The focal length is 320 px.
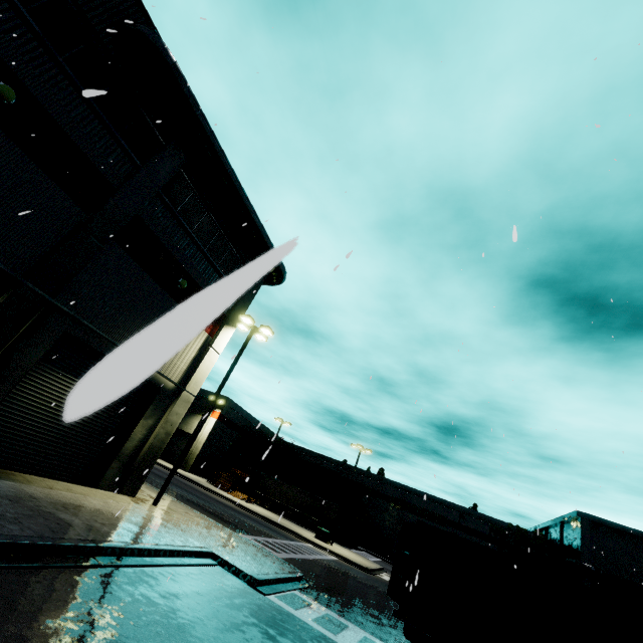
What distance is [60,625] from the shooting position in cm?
494

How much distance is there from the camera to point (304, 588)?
43.3ft

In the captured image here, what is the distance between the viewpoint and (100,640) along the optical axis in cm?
500

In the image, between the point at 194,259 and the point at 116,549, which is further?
the point at 194,259

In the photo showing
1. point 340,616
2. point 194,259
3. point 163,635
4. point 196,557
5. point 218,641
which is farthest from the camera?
point 194,259

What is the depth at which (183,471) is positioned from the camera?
40.8m

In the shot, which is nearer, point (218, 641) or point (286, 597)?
point (218, 641)

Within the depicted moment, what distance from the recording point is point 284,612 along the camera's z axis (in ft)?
31.6

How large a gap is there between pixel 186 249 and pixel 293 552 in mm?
19544

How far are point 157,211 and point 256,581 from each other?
14.3 meters

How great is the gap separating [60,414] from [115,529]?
5.09 meters

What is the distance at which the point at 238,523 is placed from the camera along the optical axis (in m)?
21.9

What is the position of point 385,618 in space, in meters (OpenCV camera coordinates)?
(2.84, 13.20, 14.30)

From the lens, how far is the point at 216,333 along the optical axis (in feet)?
57.4

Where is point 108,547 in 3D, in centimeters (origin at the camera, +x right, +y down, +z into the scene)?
(-517, 546, 779)

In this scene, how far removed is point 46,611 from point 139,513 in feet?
25.4

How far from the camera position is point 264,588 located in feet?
35.2

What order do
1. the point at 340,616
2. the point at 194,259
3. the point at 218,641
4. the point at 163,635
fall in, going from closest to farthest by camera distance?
1. the point at 163,635
2. the point at 218,641
3. the point at 340,616
4. the point at 194,259

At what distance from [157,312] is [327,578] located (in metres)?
16.3

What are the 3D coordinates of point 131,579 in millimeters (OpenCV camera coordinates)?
(-4379, 5927, 7395)

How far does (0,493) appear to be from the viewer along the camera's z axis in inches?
318

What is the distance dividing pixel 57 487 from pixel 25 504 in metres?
3.05

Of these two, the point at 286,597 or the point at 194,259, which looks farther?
the point at 194,259
